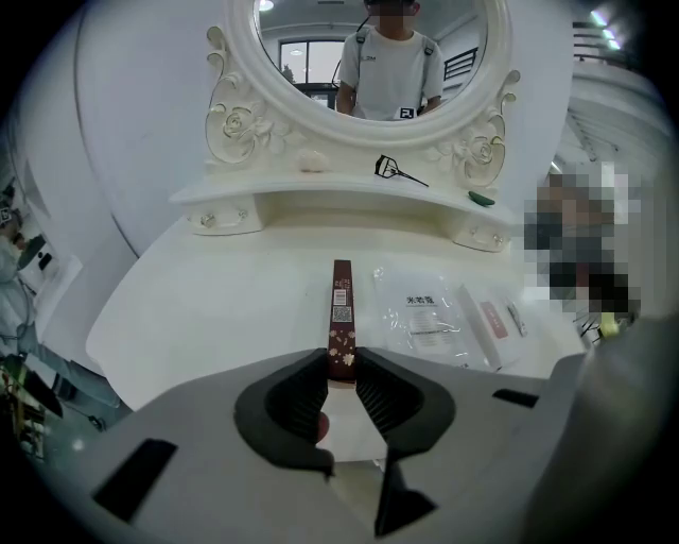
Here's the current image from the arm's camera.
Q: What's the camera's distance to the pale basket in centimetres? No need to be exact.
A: not found
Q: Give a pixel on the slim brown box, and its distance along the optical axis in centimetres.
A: (341,308), 13 cm
